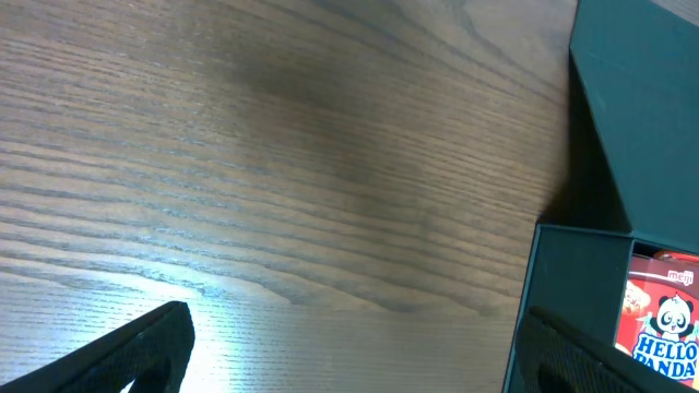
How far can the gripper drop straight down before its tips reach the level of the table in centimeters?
The drop is 16.1 cm.

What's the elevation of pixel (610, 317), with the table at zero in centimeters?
Its height is 7.7 cm.

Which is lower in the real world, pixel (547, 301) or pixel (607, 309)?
Pixel (547, 301) is lower.

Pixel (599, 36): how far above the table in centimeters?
It's 0.0 cm up.

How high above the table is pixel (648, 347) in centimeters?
Its height is 8.6 cm.

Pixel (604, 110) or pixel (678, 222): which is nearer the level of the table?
It's pixel (604, 110).

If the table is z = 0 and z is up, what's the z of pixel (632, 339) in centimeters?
Its height is 8.3 cm.

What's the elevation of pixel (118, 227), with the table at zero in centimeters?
It's 0.0 cm up.

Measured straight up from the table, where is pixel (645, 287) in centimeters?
Its height is 8.4 cm.

